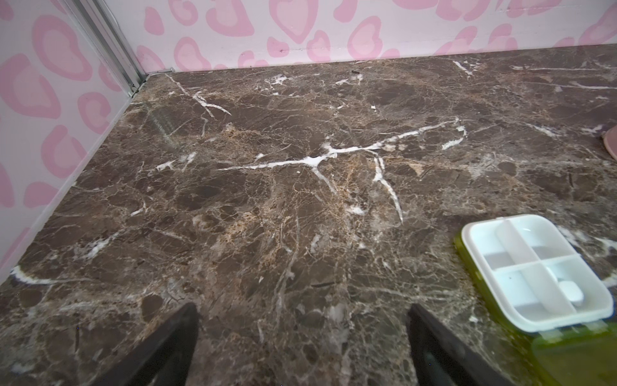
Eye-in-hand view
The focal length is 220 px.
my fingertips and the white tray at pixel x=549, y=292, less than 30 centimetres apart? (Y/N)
Y
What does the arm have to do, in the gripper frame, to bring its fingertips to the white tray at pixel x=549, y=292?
right: 15.2 centimetres, down: 2.3 centimetres, forward: 2.9 centimetres
